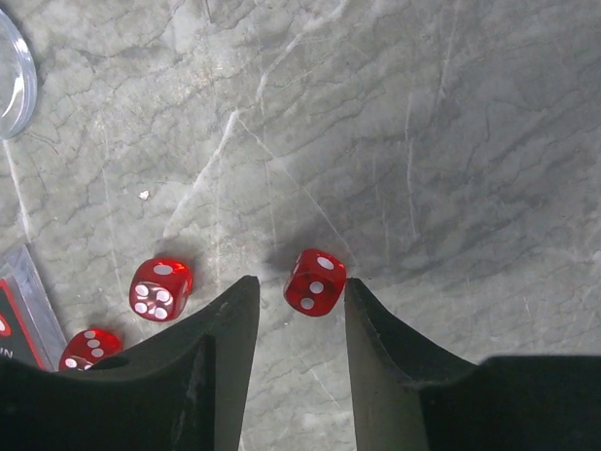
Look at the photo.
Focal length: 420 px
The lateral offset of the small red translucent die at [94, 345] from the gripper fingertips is 8.4 cm to the left.
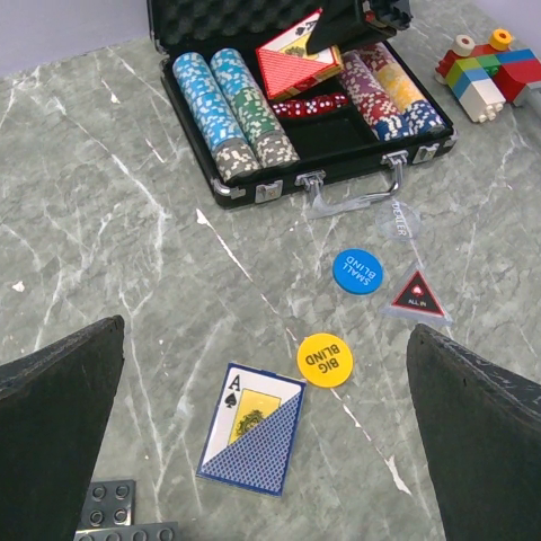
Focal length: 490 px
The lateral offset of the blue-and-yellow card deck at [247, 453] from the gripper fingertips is 2.2 cm to the left.
